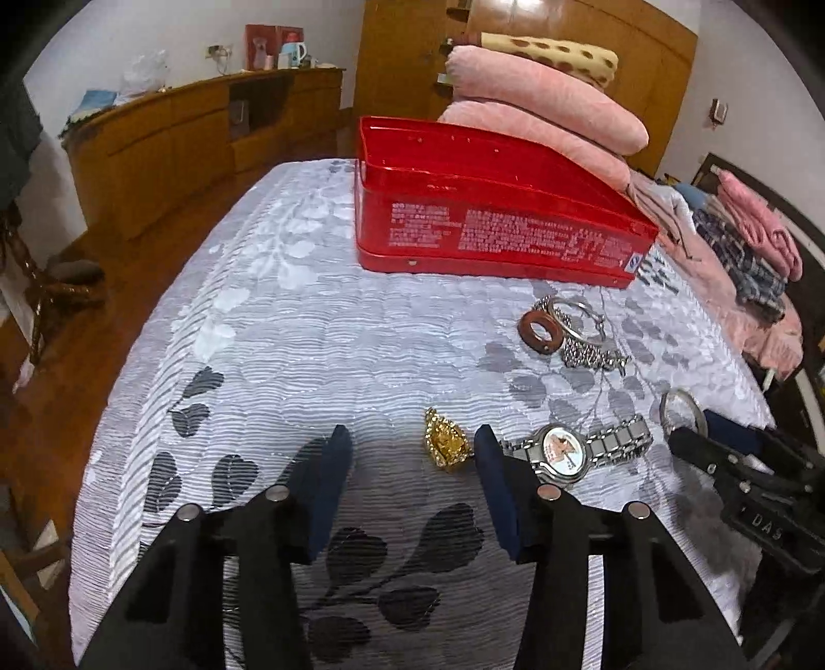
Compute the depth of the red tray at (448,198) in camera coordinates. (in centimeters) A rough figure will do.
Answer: In camera coordinates, the red tray at (448,198) has a depth of 16 centimeters.
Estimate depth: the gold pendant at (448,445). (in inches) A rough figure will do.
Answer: The camera is separated from the gold pendant at (448,445) by 5 inches.
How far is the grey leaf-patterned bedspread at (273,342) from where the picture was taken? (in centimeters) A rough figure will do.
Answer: The grey leaf-patterned bedspread at (273,342) lies at roughly 15 centimeters from the camera.
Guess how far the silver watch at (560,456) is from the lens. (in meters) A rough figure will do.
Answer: Measured from the camera, the silver watch at (560,456) is 0.12 meters away.
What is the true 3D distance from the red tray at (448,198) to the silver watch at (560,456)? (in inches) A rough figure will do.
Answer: The estimated distance from the silver watch at (560,456) to the red tray at (448,198) is 6 inches.
